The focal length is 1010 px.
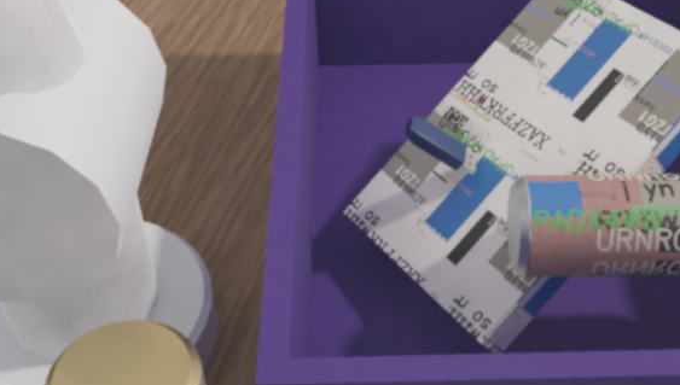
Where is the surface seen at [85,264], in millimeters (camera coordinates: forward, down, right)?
(469, 33, -116)

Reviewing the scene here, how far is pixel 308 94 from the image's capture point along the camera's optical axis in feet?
2.092

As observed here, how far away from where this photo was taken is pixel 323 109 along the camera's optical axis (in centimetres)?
75.0

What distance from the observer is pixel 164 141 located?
0.733 meters

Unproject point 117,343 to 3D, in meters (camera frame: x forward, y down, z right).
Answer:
(0.444, 0.066, -0.096)

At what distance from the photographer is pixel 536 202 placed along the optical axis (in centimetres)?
50.2

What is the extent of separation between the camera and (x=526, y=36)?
2.014 ft

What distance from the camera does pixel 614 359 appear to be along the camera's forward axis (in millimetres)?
431

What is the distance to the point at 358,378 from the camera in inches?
16.87

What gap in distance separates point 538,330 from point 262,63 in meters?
0.328

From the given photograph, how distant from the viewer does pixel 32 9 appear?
42.8 centimetres

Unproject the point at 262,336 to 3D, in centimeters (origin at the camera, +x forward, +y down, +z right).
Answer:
(44.7, 6.3, -3.4)

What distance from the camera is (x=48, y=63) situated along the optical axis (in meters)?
0.442
